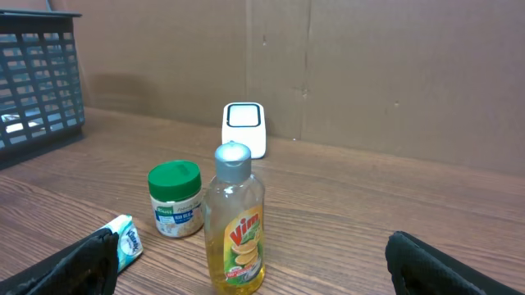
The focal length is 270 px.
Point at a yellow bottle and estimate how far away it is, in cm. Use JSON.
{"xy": [234, 197], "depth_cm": 22.8}
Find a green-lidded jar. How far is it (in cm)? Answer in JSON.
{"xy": [174, 177], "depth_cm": 33.4}
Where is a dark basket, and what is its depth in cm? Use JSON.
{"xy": [41, 93], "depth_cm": 53.3}
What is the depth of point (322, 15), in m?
0.533
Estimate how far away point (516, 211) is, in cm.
40.5
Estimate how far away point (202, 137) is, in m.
0.671
